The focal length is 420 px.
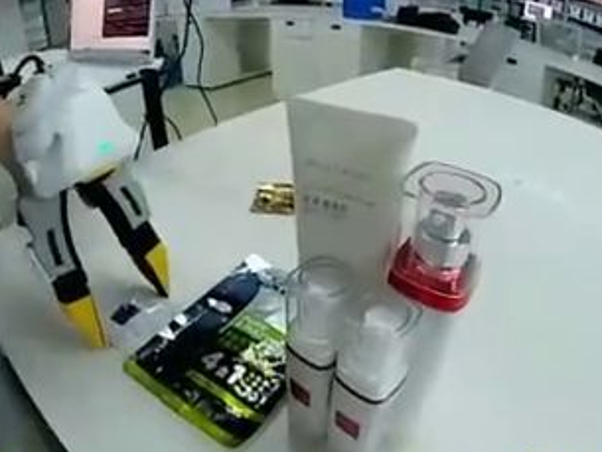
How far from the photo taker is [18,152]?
21.0cm

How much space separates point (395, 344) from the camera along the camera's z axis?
0.159 meters

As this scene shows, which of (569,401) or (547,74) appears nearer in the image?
(569,401)

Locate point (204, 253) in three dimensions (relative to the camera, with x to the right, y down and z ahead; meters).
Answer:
(-0.094, 0.026, 0.399)

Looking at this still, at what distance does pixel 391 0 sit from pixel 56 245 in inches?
115.77

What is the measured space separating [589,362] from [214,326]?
315 mm

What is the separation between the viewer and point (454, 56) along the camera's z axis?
2.681m

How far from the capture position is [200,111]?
3.013 metres

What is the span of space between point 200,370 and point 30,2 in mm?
6085

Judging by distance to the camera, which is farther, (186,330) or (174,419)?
(186,330)

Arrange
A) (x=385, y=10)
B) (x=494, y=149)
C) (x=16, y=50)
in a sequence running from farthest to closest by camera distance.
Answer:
(x=16, y=50) > (x=385, y=10) > (x=494, y=149)

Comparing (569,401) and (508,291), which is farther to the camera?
(508,291)

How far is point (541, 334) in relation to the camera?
0.304m

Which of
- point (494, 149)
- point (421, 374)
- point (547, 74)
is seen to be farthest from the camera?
point (547, 74)

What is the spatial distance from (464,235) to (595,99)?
11.495 feet

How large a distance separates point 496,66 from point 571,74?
571mm

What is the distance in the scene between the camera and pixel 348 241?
0.617 ft

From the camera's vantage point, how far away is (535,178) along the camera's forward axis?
563mm

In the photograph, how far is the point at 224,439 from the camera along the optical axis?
0.232 metres

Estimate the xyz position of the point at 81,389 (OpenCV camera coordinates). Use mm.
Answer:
(-161, 117, 260)

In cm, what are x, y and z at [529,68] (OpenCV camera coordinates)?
(123.8, -89.6, 192.0)

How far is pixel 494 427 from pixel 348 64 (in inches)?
104.61

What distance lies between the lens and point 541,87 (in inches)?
76.37
